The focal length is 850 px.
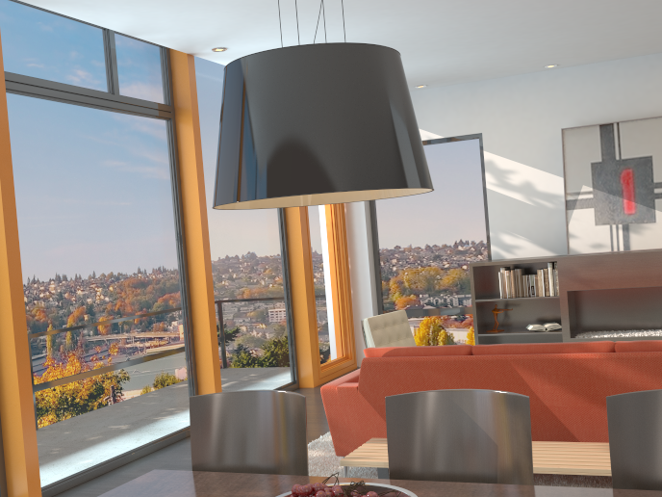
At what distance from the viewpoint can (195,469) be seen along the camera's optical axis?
311cm

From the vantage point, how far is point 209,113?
7.71 metres

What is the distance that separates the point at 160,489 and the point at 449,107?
7.50 metres

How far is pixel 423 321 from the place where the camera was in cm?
998

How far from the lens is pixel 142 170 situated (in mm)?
6698

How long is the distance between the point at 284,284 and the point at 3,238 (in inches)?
162

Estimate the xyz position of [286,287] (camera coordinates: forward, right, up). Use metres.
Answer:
(8.88, -0.47, -0.41)

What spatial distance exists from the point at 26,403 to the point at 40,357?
1.55 ft

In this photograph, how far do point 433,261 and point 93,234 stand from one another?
4.79 meters

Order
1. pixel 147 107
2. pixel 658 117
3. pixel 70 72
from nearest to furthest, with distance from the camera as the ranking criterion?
pixel 70 72 < pixel 147 107 < pixel 658 117

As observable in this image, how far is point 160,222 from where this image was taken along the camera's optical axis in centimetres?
687

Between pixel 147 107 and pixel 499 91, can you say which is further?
pixel 499 91

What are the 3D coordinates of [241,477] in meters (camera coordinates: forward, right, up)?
(2.92, -0.31, -0.79)

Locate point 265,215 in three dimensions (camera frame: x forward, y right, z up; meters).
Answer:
(8.57, -0.66, 0.33)

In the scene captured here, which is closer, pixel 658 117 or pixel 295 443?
pixel 295 443

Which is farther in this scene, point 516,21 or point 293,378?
point 293,378

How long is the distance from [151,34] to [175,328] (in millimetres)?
2331

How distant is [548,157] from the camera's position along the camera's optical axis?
9.28m

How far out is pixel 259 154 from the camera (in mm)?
1961

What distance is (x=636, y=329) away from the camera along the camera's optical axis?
8366mm

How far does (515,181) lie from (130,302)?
4.78m

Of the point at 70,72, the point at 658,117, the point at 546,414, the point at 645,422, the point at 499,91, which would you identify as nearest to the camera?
the point at 645,422

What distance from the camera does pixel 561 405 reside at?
181 inches
